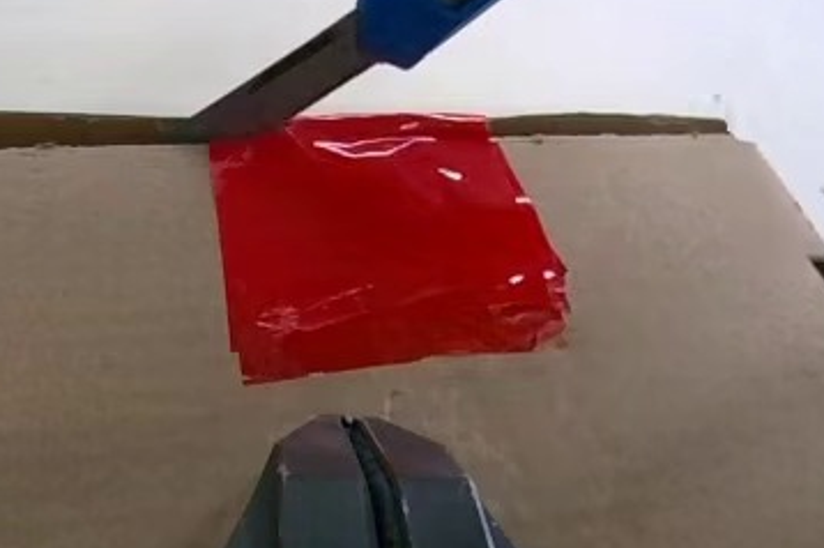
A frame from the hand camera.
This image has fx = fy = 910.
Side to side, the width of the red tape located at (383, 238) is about five centimetres.
